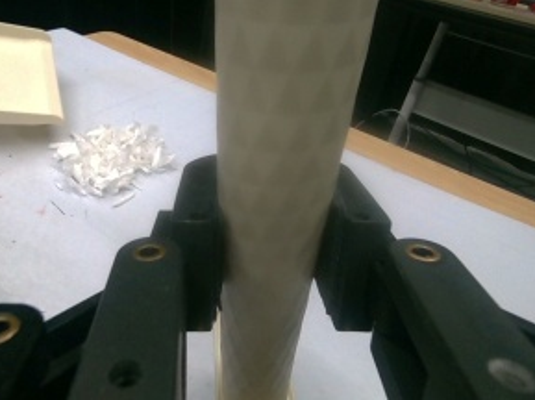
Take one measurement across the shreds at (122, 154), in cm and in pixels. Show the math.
Real size ~ 10.9 cm
Opposite edges: (65, 174), (163, 141)
Apparent size = sqrt((163 - 65)**2 + (174 - 141)**2) = 103 px
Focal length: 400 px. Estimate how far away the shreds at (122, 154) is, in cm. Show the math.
Depth = focal length * real size / apparent size = 400 * 10.9 / 103 = 42.3 cm
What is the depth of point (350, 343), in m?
0.28
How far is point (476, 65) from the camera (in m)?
1.47
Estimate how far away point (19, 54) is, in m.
0.48
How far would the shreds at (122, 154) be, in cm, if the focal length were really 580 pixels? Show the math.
Depth = focal length * real size / apparent size = 580 * 10.9 / 103 = 61.4 cm
